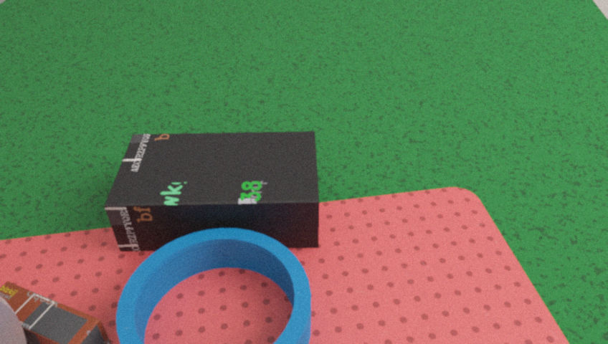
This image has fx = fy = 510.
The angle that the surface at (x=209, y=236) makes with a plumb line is 89°.
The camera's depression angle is 40°.
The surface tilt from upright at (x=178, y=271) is 0°.
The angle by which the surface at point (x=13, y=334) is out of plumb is 0°.
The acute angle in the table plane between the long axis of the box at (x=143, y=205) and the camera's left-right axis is 1°.
